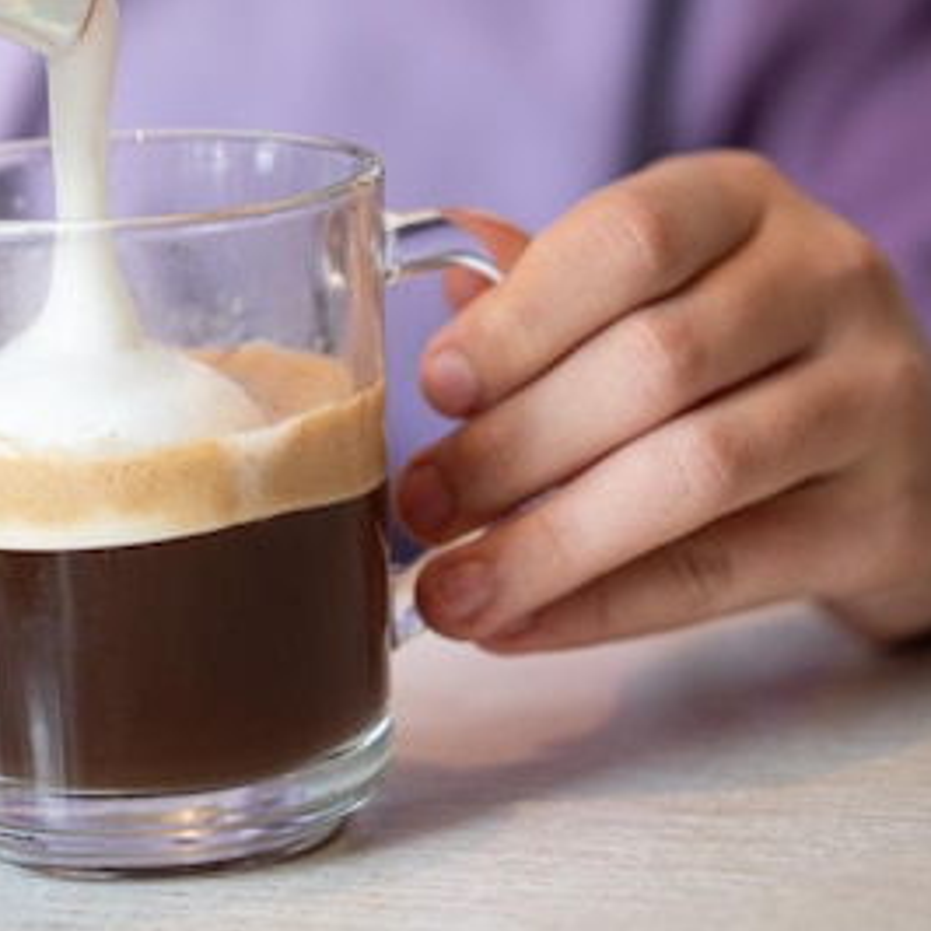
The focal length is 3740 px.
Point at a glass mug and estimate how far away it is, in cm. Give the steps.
Location: (145, 495)
Opposite edges: (145, 138), (145, 866)
Apparent size = 866 - 138 = 728 px
True size ≈ 9.9 cm
Depth = focal length · true size / apparent size = 3740 · 9.9 / 728 = 50.9 cm
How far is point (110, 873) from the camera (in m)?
0.52
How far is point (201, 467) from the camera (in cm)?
49.5
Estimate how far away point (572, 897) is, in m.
0.50
